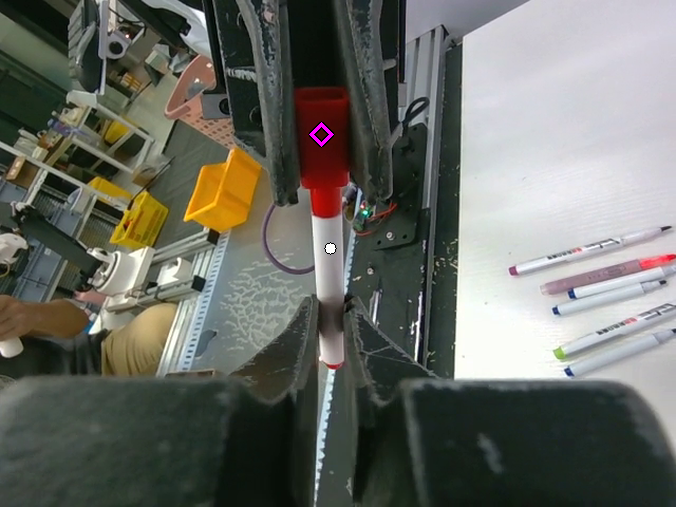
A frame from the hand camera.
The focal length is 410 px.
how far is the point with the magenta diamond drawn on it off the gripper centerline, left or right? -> Around 0.002 metres left.
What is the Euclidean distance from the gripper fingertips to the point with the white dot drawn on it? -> The point with the white dot drawn on it is 0.034 metres away.
